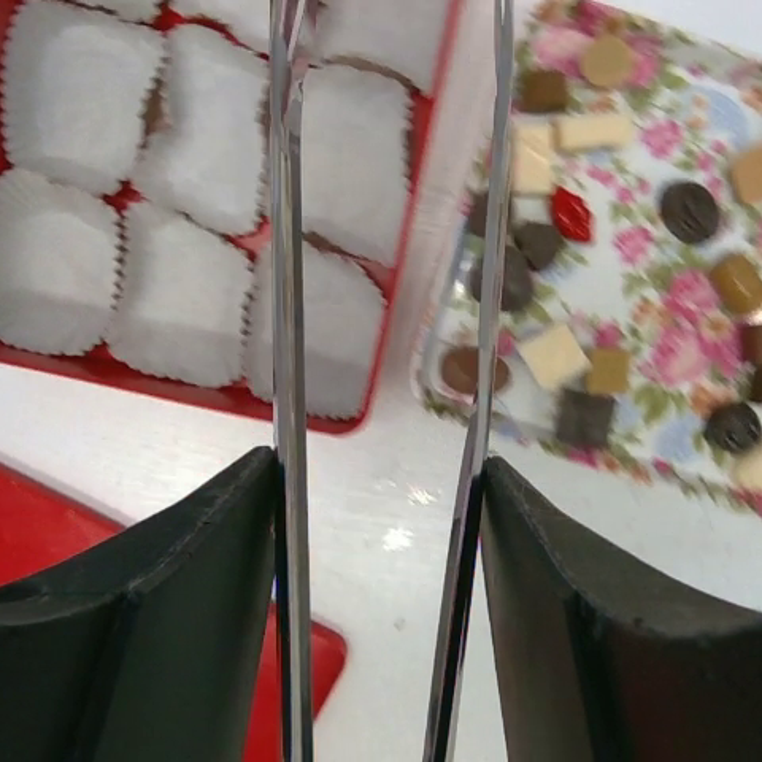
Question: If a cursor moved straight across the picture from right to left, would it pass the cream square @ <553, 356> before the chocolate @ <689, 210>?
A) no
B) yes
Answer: A)

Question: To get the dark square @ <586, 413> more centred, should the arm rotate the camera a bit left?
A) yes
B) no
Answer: B)

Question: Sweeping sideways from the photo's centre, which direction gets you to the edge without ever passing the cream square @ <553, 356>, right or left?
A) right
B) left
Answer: B)

